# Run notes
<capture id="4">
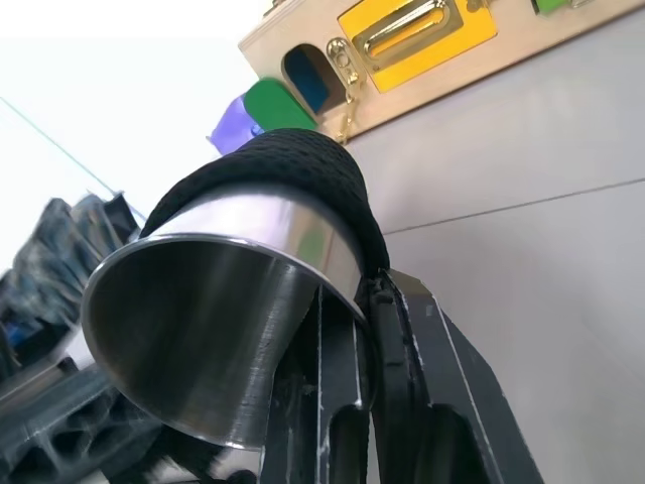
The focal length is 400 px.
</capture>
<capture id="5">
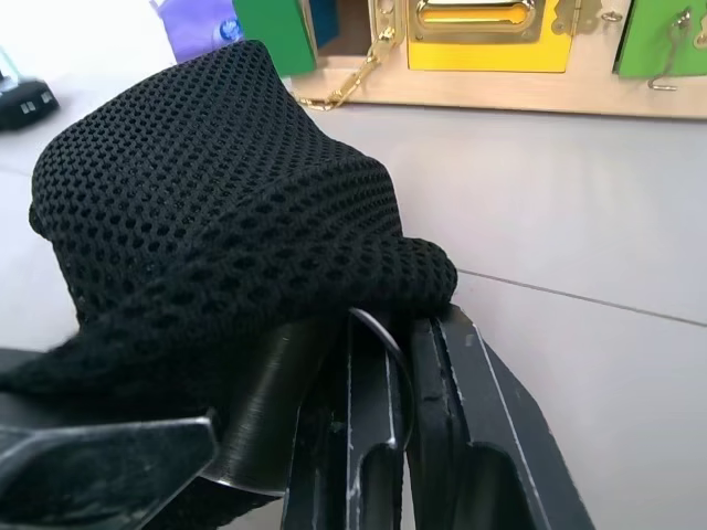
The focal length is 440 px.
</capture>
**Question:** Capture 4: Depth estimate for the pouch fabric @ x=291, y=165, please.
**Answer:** 3.5 inches.

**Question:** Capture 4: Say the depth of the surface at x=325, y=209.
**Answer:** 3.5 inches.

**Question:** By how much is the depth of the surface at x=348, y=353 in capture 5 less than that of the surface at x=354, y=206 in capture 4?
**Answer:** 0.9 inches.

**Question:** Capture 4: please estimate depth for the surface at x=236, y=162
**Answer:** 3.5 inches.

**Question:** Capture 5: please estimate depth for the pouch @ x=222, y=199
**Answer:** 3.5 inches.

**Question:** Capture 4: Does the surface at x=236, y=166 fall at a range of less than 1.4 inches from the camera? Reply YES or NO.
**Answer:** NO.

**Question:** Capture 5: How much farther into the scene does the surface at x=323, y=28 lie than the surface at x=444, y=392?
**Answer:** 9.0 inches.

